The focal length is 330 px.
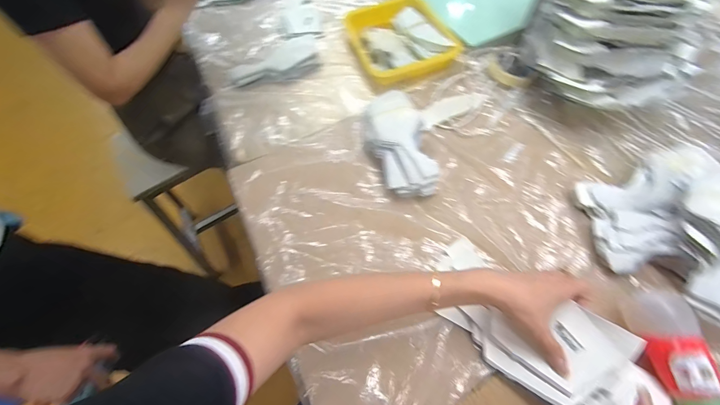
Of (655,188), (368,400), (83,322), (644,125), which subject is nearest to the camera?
(368,400)

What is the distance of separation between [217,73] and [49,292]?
50.7 centimetres

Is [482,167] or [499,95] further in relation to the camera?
[499,95]

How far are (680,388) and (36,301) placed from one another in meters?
0.880

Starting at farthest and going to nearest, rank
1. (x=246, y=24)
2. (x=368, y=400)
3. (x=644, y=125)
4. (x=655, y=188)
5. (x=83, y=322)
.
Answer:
(x=246, y=24)
(x=83, y=322)
(x=644, y=125)
(x=655, y=188)
(x=368, y=400)

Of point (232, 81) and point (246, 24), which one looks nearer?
point (232, 81)

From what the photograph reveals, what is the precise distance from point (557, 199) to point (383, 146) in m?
0.284

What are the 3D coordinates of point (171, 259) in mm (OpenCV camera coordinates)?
(-827, 248, 1488)

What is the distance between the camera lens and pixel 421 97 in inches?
25.99

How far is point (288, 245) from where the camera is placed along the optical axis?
516 mm

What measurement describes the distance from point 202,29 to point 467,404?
937 millimetres

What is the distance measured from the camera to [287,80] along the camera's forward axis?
0.703 m

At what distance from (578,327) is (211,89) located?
2.549ft

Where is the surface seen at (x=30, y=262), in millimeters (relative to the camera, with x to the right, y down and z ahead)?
(-489, 89, 507)

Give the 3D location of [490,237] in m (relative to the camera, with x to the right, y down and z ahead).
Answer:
(0.192, 0.051, 0.482)

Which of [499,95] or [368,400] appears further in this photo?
[499,95]

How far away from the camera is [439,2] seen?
1196 mm

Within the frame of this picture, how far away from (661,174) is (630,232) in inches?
4.69

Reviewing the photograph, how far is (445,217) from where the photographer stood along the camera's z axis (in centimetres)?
51.2

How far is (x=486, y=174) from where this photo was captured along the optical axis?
1.765 feet

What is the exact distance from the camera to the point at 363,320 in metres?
0.353

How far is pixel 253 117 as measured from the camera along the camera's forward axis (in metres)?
0.666

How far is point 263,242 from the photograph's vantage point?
52.7 cm
